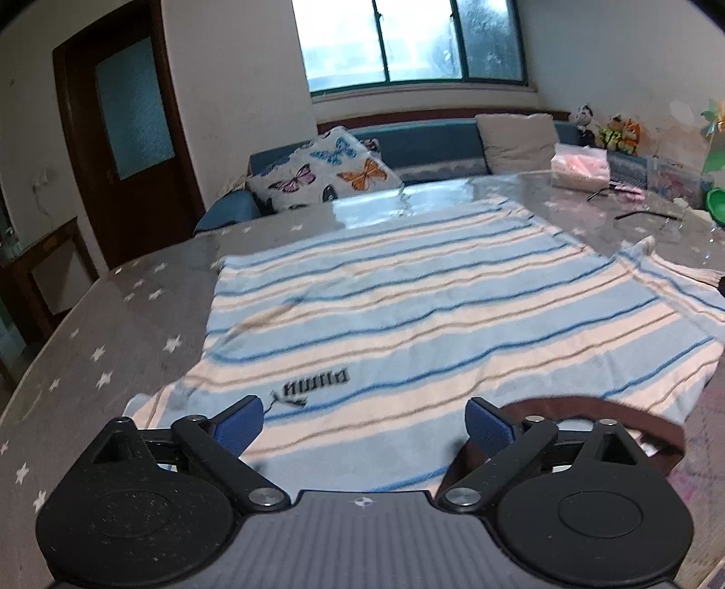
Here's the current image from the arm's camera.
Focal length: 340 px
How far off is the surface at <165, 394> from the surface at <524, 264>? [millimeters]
342
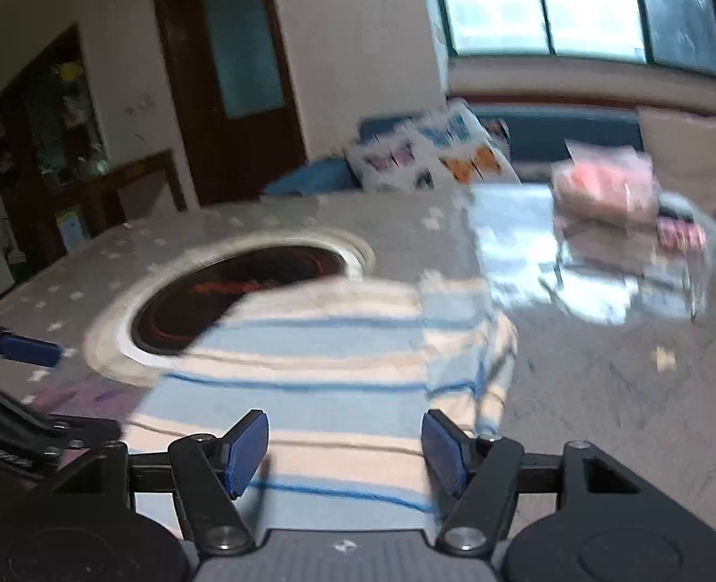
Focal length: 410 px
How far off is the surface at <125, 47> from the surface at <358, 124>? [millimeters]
1790
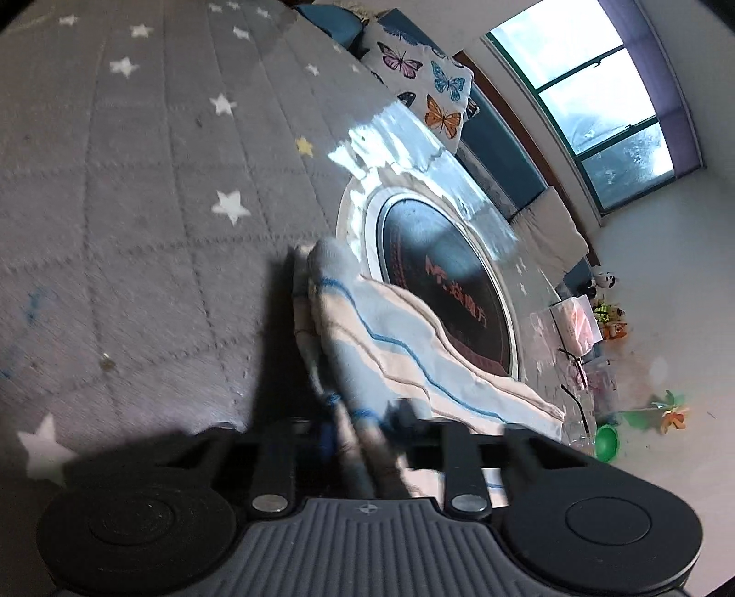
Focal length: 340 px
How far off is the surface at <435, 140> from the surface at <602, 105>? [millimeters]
2643
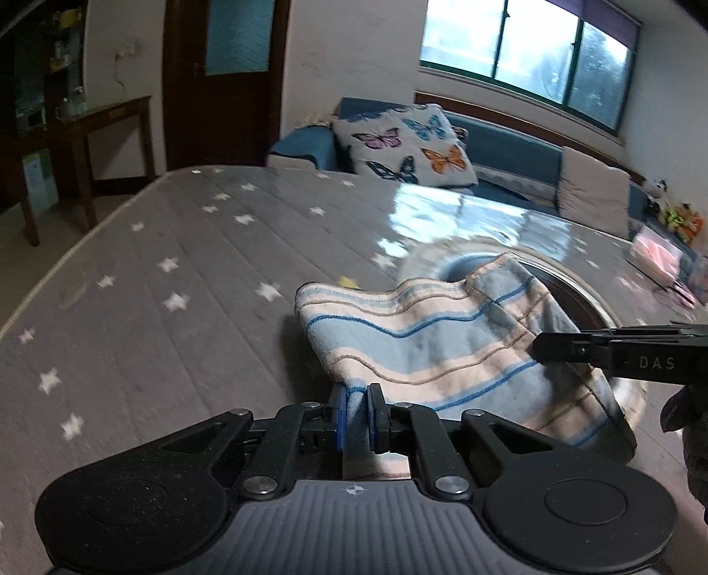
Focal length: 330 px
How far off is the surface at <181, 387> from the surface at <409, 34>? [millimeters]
2046
